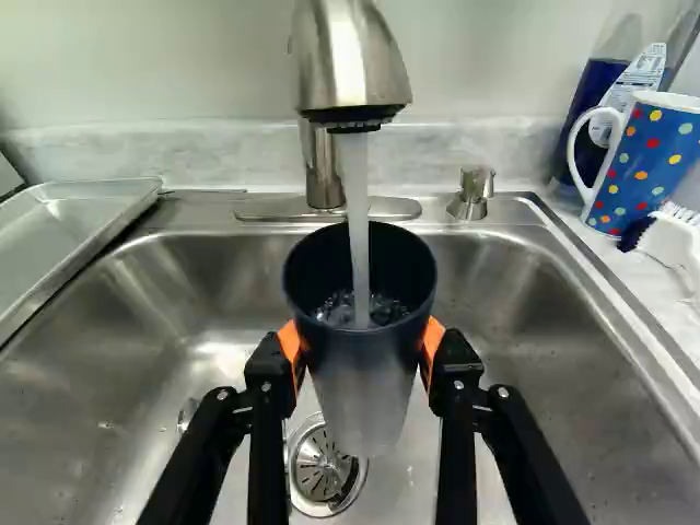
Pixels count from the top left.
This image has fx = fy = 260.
(1) Please report the distance between the lens and the spot at pixel <223, 35>.
Solution: Roughly 32.2 cm
(2) Camera-to-spot at pixel <502, 337> range?
Solution: Roughly 37.9 cm
(3) Is the spot at pixel <532, 454> further away from the camera than the spot at pixel <130, 397>?
Solution: No
(4) Let me check the distance from the spot at pixel <223, 35> to the spot at pixel <502, 337>.
Solution: Roughly 54.9 cm
(5) Next: the spot at pixel <619, 94> or the spot at pixel <234, 323>, which is closer to the camera?
Solution: The spot at pixel <619, 94>
(6) dist the spot at pixel <234, 323> to the spot at pixel <537, 213>?
Solution: Roughly 48.4 cm
(7) How far is the spot at pixel <532, 454> away from the spot at pixel <619, 94>?
Solution: Roughly 38.9 cm
(8) Is the spot at pixel <537, 213> out past 20 cm from the camera?
Solution: Yes
